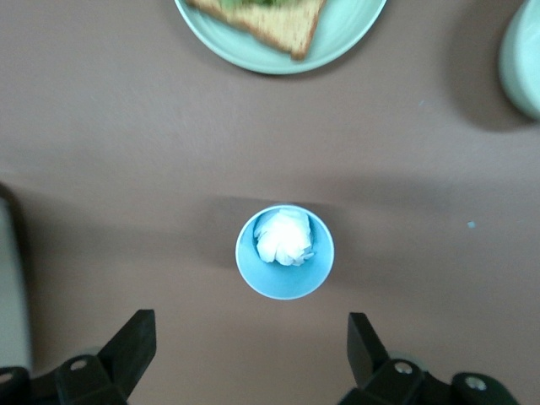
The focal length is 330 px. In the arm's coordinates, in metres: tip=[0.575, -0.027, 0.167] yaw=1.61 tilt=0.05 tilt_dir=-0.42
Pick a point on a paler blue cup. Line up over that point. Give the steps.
Paler blue cup: at (278, 282)
Going straight down, the gripper lands at: (264, 253)
Offset right in the image ≈ 0.013 m
Offset up in the image ≈ -0.022 m
Image right, in the arm's axes = (cos(yaw), sin(yaw)) = (cos(1.61), sin(1.61)) = (-0.039, 0.999)
Image up, in the arm's axes = (-sin(yaw), cos(yaw)) = (-0.999, -0.039)
Move = offset right * image right + offset up * image up = 0.013 * (-0.039, 0.999) + (-0.022) * (-0.999, -0.039) = (0.021, 0.014) m
New position = tip + move = (0.575, -0.027) + (0.021, 0.014) = (0.596, -0.013) m
Distance to move = sqrt(0.021^2 + 0.014^2) = 0.025 m
Lined up to begin with (within 0.02 m)? 0.025 >= 0.02, so no
